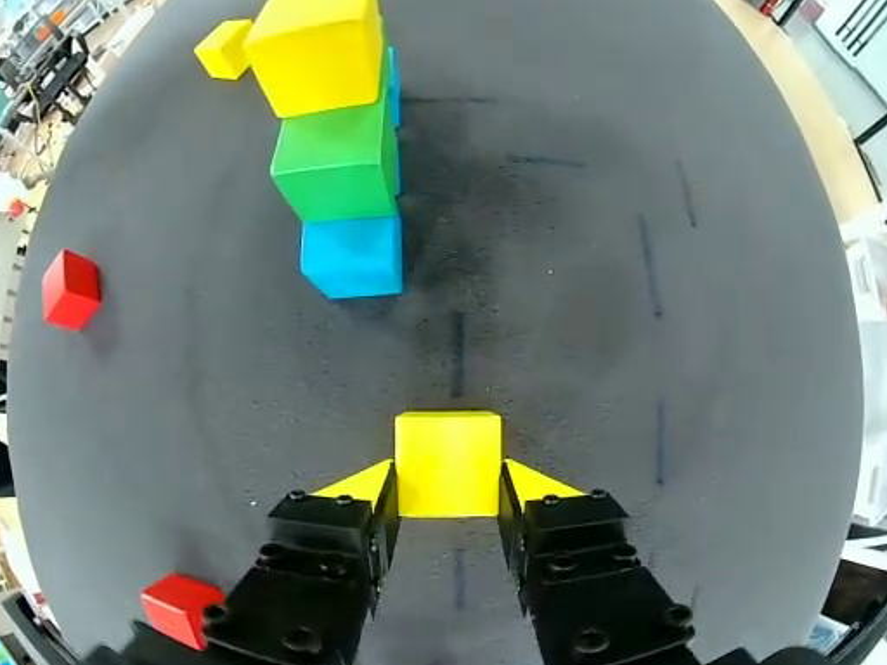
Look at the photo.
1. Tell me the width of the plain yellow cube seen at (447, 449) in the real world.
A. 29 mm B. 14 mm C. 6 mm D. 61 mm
A
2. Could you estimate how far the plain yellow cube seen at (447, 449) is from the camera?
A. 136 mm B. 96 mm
B
